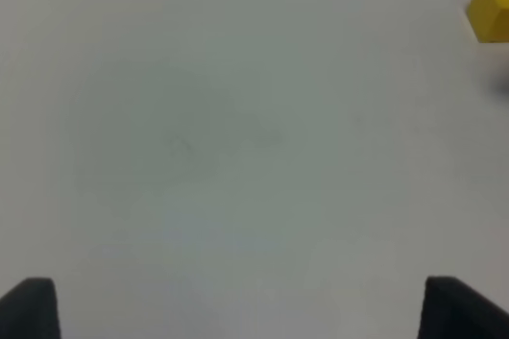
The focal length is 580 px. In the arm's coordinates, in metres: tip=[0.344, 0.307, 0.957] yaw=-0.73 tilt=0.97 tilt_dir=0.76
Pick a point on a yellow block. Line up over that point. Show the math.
Yellow block: at (498, 12)
Where the gripper would land: below the image
Error right in the image ≈ 0.234 m
Error up in the image ≈ 0.302 m
Image right, in the arm's axes = (cos(yaw), sin(yaw)) = (cos(-0.73), sin(-0.73)) = (0.745, -0.667)
Image up, in the arm's axes = (-sin(yaw), cos(yaw)) = (0.667, 0.745)
Move = error right · image right + error up · image up = 0.234 · (0.745, -0.667) + 0.302 · (0.667, 0.745) = (0.376, 0.069) m
Goal = tip + move = (0.344, 0.307) + (0.376, 0.069) = (0.720, 0.376) m
Distance to move = √(0.376² + 0.069²) = 0.382 m
Lined up already (within 0.02 m)? 0.382 ≥ 0.02, so no
